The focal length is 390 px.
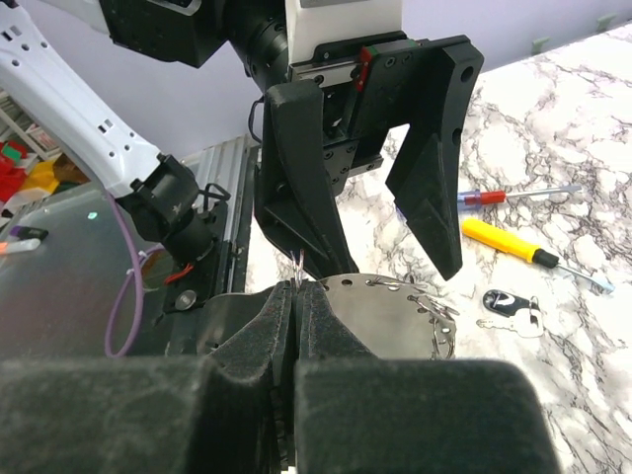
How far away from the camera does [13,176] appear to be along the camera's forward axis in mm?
2088

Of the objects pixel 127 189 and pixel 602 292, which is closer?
pixel 602 292

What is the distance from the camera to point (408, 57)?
0.178 m

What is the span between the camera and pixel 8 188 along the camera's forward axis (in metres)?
2.072

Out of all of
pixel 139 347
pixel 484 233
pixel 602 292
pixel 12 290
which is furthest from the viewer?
pixel 12 290

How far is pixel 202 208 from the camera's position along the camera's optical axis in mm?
614

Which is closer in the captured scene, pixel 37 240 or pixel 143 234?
pixel 143 234

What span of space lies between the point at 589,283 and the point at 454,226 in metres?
0.214

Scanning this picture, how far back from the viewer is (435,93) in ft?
0.636

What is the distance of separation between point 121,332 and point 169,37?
1.316 feet

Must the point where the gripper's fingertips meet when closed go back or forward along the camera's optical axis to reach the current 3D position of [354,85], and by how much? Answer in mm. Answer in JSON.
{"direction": "forward", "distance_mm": 36}

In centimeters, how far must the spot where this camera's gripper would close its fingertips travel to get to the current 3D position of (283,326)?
5.4

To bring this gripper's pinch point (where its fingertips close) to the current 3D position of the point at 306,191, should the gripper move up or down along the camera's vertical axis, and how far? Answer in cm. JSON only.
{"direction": "up", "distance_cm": 4.2}

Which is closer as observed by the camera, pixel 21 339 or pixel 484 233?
pixel 484 233

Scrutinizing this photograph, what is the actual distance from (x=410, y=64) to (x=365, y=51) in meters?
0.025

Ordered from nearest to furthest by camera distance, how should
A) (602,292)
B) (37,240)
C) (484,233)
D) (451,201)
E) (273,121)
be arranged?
(273,121) < (451,201) < (602,292) < (484,233) < (37,240)

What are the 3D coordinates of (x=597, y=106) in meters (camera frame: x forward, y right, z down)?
(0.488, 0.356, -0.171)

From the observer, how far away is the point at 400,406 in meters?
0.030

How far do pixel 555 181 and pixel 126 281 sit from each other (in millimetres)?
579

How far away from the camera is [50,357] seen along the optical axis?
1.702 feet

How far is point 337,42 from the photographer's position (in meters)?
0.170

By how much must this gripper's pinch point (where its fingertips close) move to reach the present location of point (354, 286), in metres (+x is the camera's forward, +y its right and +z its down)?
(0.024, 0.021, 0.001)

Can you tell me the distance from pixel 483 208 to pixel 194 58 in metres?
0.341

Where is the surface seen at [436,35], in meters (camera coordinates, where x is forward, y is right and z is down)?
(0.638, 0.196, -0.341)

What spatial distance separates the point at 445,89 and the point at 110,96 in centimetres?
68.8

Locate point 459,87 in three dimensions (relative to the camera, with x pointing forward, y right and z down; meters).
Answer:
(0.189, 0.069, -0.075)

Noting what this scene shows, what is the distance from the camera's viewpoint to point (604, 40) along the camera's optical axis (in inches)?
22.58
